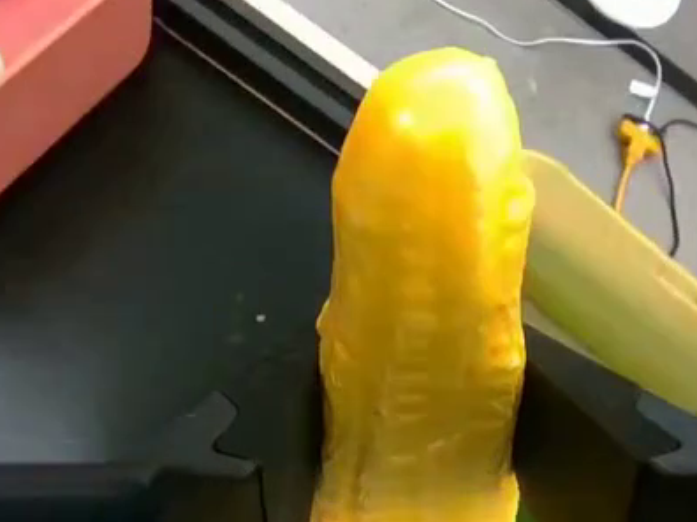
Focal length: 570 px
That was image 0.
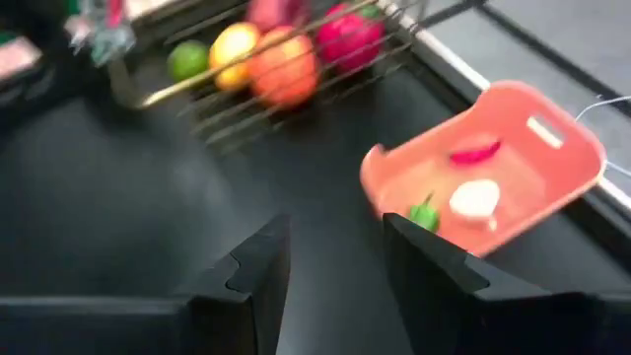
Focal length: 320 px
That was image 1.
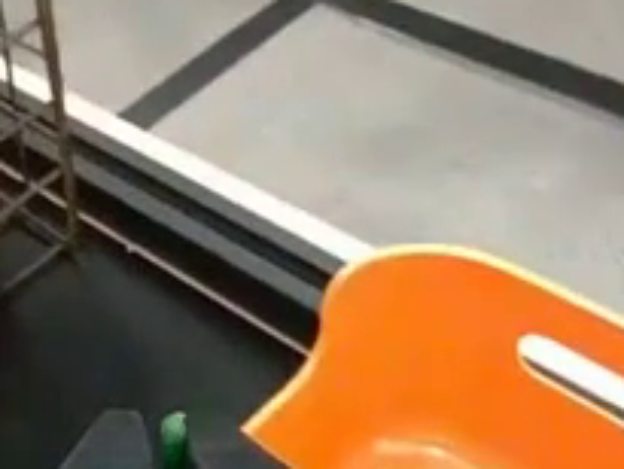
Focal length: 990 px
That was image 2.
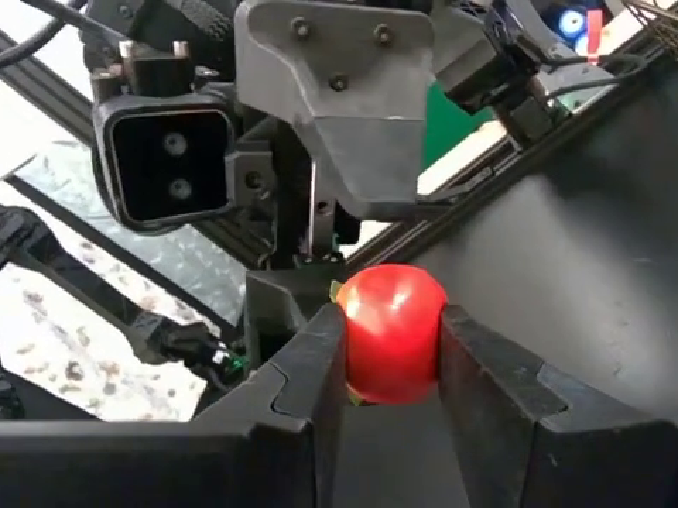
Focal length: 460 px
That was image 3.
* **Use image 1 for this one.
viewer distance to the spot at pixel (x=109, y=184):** 34cm.
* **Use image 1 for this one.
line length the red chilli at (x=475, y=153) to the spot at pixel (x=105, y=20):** 47cm.
